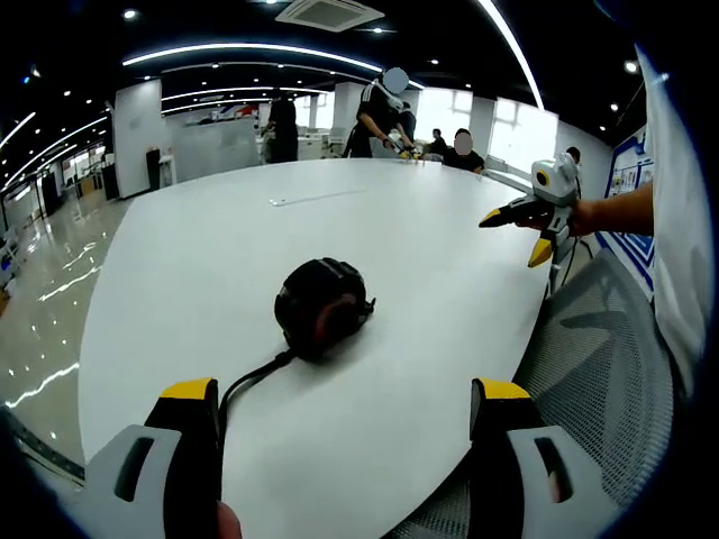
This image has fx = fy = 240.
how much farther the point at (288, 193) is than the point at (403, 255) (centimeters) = 24
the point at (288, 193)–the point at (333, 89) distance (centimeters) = 627
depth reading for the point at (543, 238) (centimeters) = 29
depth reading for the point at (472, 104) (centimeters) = 401
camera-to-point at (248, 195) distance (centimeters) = 60
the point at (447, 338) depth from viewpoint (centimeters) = 25
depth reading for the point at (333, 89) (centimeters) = 486
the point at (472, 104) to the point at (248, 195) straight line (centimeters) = 588
